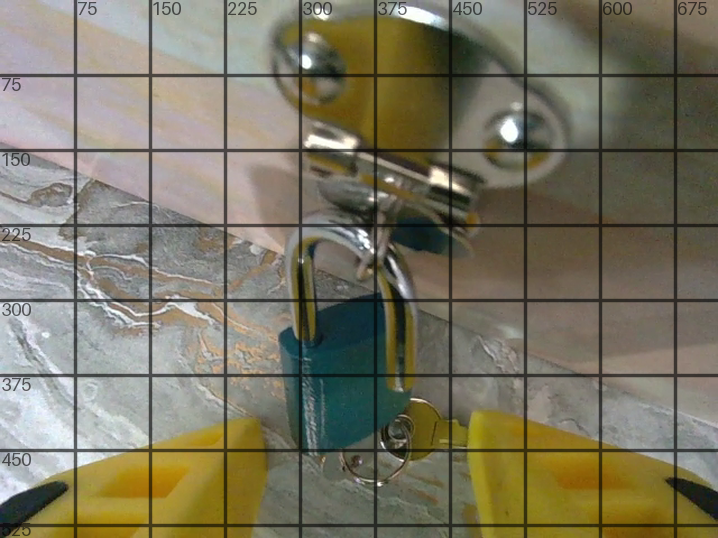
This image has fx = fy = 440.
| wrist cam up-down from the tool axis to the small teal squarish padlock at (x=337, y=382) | 2 cm up |
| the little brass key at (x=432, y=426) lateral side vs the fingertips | right |
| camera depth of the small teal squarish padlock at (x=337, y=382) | 8 cm |
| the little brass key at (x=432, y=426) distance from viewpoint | 10 cm |
